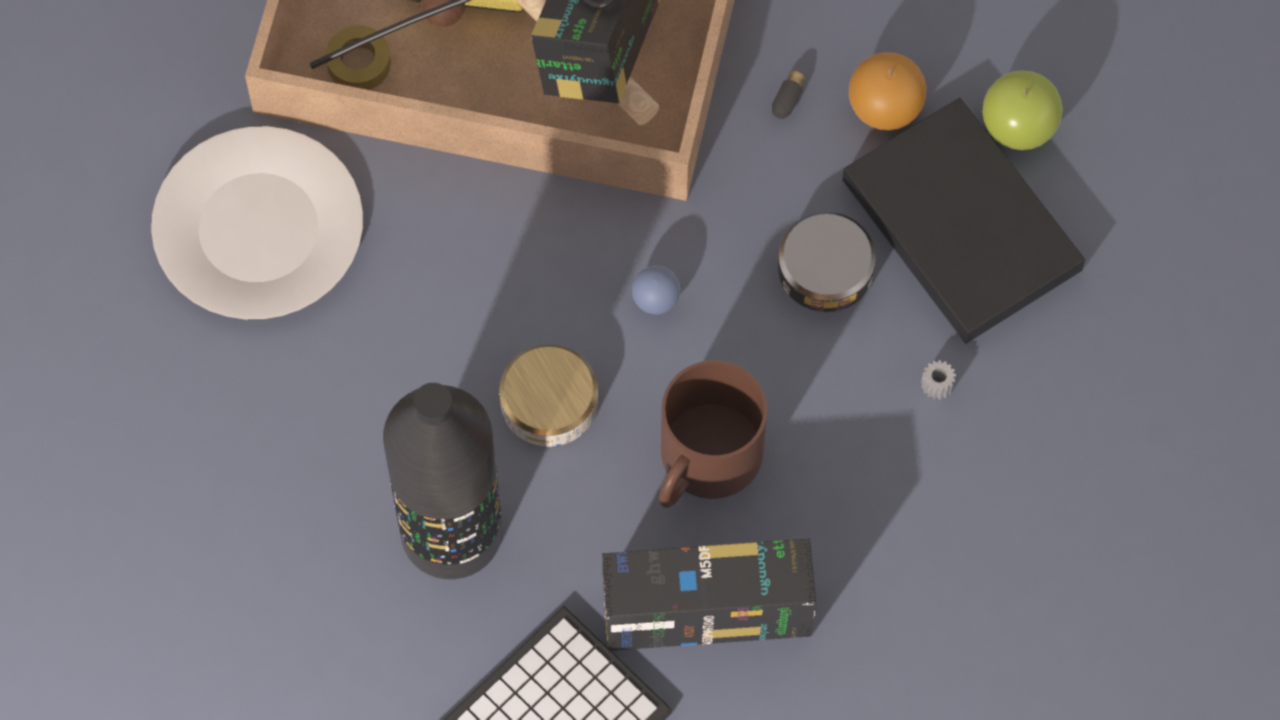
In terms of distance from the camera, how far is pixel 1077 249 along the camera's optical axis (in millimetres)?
3181

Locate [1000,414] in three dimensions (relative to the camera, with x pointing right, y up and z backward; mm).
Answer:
(315, -48, -3151)

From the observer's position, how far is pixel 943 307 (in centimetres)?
317.4

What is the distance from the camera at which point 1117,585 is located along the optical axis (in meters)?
3.09

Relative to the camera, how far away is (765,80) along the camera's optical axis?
3.27 m

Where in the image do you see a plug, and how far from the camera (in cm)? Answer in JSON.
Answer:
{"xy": [788, 95], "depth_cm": 324.5}

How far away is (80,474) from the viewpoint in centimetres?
312.9

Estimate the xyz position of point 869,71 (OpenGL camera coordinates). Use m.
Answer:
(0.204, 0.256, -3.209)

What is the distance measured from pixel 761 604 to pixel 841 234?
0.37 meters

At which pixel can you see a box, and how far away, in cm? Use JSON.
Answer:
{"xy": [708, 594], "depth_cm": 298.9}

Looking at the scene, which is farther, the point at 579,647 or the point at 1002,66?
the point at 1002,66

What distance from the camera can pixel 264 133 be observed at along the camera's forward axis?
3235mm

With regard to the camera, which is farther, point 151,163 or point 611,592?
point 151,163

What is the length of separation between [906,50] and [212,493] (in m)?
0.75

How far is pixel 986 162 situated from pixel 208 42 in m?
0.71

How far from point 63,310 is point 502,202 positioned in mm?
400

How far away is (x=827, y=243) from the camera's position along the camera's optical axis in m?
3.17

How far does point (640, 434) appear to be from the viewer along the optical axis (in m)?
3.14
